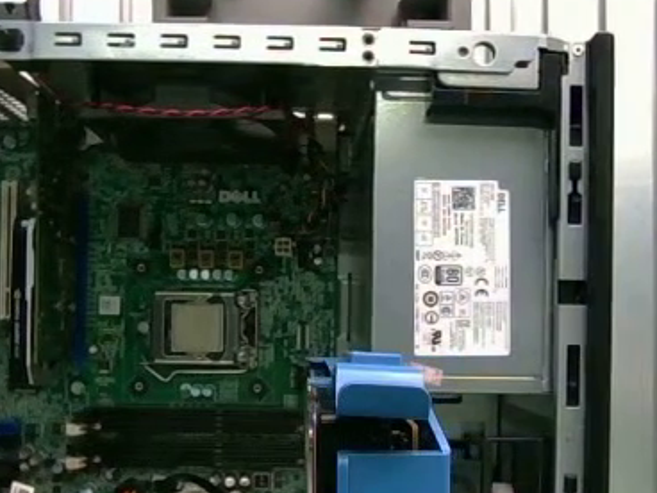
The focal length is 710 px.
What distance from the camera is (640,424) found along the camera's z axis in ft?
1.527

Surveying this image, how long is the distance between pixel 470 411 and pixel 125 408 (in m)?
0.220

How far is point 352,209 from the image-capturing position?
1.457 ft

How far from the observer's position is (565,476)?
11.56 inches

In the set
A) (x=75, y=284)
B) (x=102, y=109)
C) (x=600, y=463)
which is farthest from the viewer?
(x=75, y=284)

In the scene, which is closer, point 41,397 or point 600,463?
point 600,463

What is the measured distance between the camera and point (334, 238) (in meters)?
0.454

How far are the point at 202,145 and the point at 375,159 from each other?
0.320ft

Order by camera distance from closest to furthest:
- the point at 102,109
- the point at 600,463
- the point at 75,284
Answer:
the point at 600,463, the point at 102,109, the point at 75,284

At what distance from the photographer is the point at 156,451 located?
0.428 meters

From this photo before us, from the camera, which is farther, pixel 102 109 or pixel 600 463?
pixel 102 109

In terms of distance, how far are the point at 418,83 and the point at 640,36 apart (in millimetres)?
258

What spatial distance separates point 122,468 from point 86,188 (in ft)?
0.582

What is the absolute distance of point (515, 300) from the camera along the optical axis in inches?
12.23

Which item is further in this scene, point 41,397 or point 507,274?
point 41,397

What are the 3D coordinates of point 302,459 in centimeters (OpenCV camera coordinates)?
(-1.6, 13.4, 43.1)

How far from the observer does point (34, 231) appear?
37.6 centimetres

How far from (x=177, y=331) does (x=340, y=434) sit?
32.6 centimetres

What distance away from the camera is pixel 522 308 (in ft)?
1.018

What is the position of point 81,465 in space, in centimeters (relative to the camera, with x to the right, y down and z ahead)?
(-15.0, 13.2, 41.4)

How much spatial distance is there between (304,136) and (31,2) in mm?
147

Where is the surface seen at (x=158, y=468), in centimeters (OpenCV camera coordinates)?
(-10.6, 13.8, 42.7)

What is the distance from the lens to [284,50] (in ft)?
0.996
